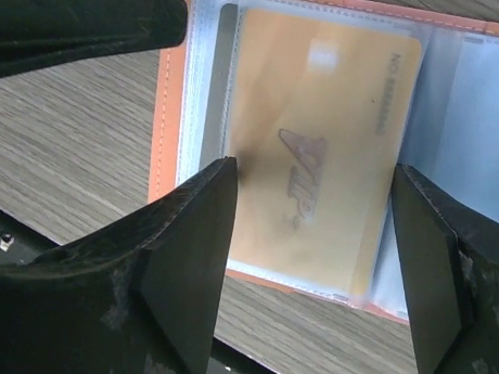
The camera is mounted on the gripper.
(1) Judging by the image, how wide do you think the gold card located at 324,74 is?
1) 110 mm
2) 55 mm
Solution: 2
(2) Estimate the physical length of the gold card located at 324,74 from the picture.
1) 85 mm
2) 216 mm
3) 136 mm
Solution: 1
